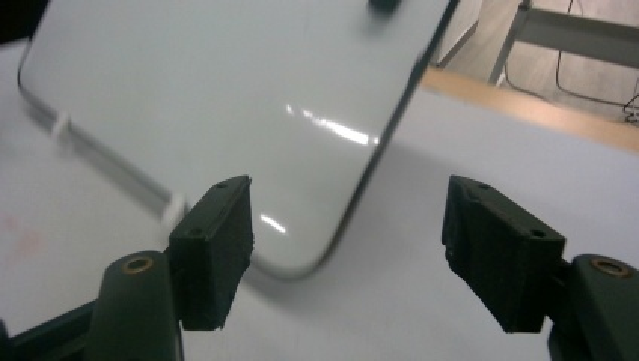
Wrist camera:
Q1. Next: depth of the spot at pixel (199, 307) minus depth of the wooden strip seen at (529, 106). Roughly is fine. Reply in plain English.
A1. -35 cm.

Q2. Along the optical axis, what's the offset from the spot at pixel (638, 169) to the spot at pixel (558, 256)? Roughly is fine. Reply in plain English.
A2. My estimate is -24 cm.

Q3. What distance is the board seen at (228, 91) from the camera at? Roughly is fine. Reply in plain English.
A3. It's roughly 23 cm from the lens.

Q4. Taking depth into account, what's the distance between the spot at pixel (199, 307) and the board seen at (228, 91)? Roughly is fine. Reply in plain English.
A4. Just about 19 cm.

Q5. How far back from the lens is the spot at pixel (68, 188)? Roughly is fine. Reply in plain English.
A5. About 29 cm.

